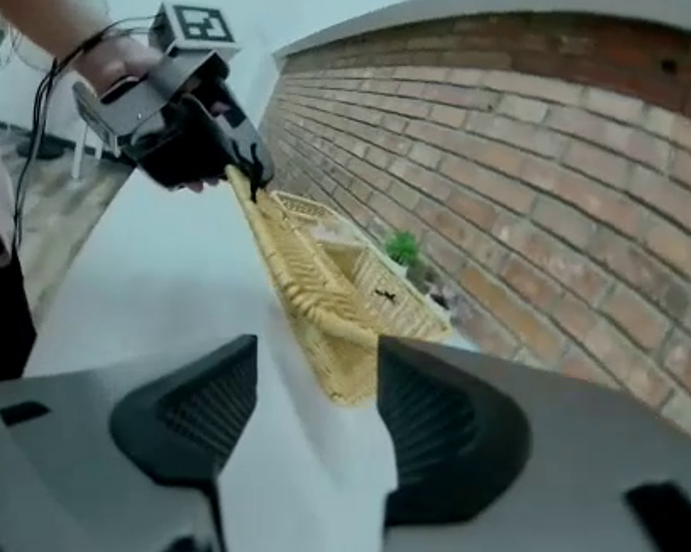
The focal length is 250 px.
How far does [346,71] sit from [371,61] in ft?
0.572

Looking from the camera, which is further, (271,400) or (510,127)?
(510,127)

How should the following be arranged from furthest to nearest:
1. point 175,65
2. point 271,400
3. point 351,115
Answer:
point 351,115 > point 271,400 > point 175,65

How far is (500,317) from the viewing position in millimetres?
450

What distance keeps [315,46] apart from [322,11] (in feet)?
1.140

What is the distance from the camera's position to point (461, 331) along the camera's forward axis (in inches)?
19.85

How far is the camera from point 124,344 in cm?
17.6

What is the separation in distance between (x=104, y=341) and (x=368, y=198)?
0.698 metres

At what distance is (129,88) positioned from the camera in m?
0.113

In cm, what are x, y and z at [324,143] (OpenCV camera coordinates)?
(-8.2, -54.9, 95.9)

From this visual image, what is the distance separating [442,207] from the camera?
552 millimetres

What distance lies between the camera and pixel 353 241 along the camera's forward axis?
0.381 meters

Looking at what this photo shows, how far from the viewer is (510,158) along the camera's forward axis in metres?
0.432

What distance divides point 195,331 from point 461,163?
1.916 feet

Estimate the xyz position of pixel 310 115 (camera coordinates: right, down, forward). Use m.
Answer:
(-0.163, -0.785, 1.085)

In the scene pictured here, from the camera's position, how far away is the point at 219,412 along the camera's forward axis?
2.97 inches

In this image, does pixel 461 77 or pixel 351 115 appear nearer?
pixel 461 77
